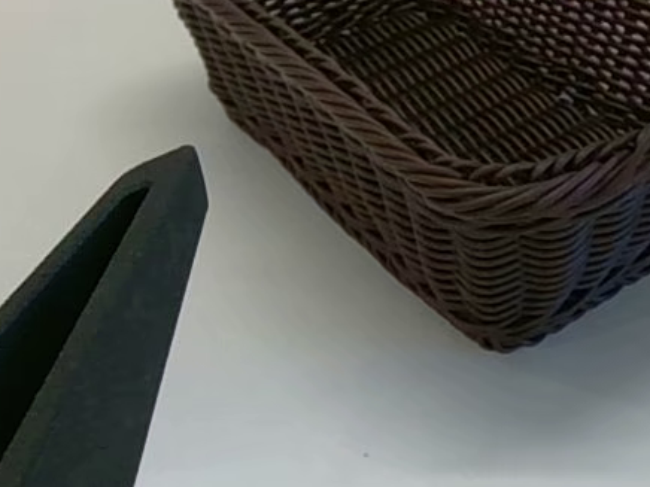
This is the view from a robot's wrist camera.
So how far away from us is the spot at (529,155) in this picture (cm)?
Around 43.9 centimetres.
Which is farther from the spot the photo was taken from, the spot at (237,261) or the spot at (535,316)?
The farther one is the spot at (237,261).
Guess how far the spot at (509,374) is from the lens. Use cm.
35.3 centimetres from the camera.
